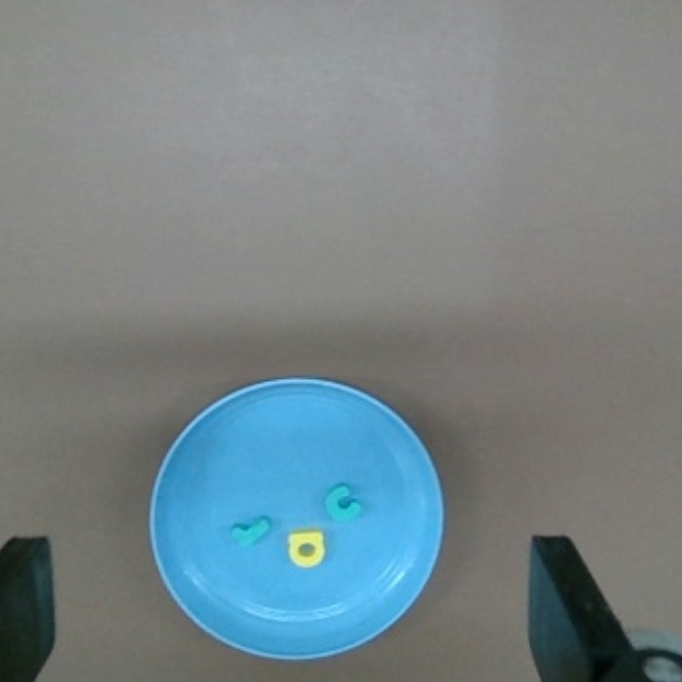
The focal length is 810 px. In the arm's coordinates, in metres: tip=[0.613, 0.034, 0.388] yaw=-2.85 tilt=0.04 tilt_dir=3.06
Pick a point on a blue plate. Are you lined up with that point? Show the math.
Blue plate: at (299, 509)
Spot straight below the gripper: (307, 280)
Error right in the image ~ -0.010 m
Error up in the image ~ -0.161 m
Image right, in the arm's axes = (cos(yaw), sin(yaw)) = (cos(-2.85), sin(-2.85)) = (-0.958, -0.287)
Image up, in the arm's axes = (-sin(yaw), cos(yaw)) = (0.287, -0.958)
Move = error right * image right + error up * image up = -0.010 * (-0.958, -0.287) + (-0.161) * (0.287, -0.958) = (-0.037, 0.157) m
Target = tip + move = (0.613, 0.034) + (-0.037, 0.157) = (0.576, 0.191) m
Length of the move = sqrt((-0.037)**2 + 0.157**2) = 0.161 m
Lined up (within 0.02 m)? 0.161 >= 0.02, so no
